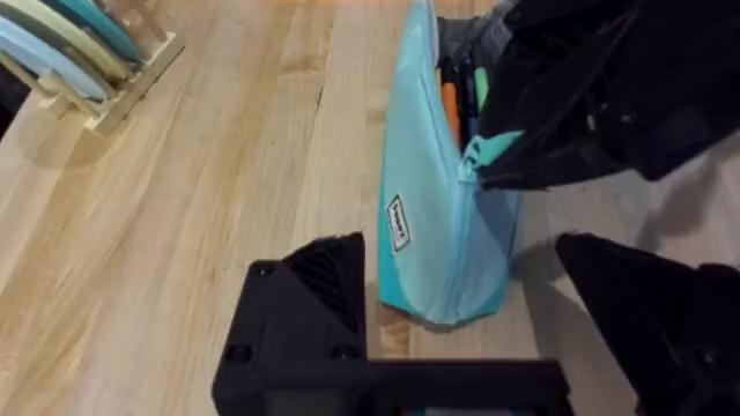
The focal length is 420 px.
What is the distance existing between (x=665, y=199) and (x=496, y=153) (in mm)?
183

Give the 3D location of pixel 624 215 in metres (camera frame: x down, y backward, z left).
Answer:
(0.002, -0.285, -0.175)

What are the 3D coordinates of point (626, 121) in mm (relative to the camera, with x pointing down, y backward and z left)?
(-28, -133, -82)

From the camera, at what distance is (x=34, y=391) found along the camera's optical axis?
11.36 inches

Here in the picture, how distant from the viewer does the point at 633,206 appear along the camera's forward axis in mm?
287

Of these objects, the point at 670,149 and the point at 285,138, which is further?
the point at 285,138

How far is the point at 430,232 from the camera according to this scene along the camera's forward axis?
0.742 feet

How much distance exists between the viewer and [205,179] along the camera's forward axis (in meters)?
0.352

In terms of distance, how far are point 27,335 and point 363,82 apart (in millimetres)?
329

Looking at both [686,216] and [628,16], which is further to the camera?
[686,216]

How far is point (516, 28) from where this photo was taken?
0.575ft

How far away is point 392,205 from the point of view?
0.233 metres

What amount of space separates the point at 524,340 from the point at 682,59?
182 millimetres

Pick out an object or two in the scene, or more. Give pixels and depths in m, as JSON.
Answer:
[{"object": "open bag", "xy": [439, 220], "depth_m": 0.218}, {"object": "tabletop", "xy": [231, 150], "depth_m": 0.362}]

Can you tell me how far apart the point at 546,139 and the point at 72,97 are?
386mm

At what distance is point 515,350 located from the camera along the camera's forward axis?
0.256 meters

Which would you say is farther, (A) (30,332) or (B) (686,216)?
(A) (30,332)

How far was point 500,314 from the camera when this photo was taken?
267 millimetres
